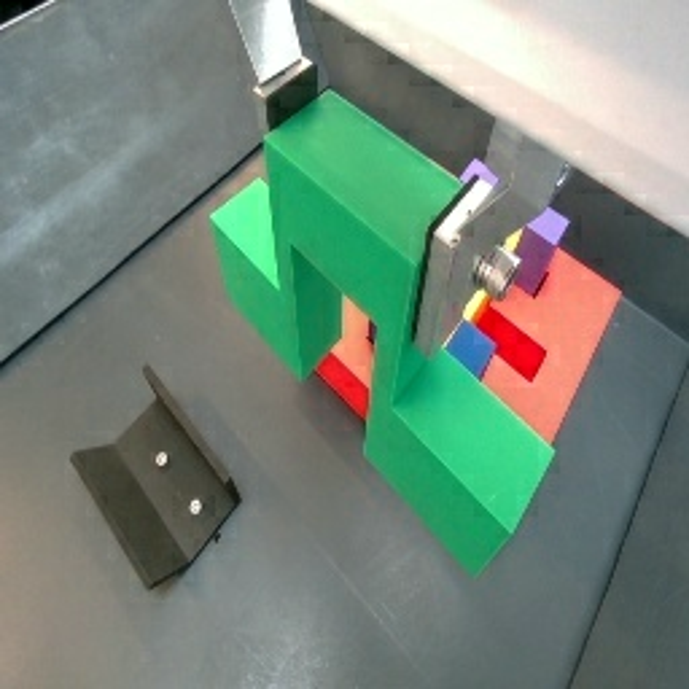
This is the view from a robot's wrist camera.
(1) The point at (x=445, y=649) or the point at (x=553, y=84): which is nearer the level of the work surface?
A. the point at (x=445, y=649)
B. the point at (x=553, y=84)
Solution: A
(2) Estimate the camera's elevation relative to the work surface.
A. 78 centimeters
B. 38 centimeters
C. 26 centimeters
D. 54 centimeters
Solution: B
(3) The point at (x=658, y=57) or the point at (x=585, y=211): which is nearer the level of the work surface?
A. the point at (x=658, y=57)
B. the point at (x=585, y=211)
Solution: B
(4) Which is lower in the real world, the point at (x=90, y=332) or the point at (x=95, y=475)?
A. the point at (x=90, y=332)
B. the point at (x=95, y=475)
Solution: A
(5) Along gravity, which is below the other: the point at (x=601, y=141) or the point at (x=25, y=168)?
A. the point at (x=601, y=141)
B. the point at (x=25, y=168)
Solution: B
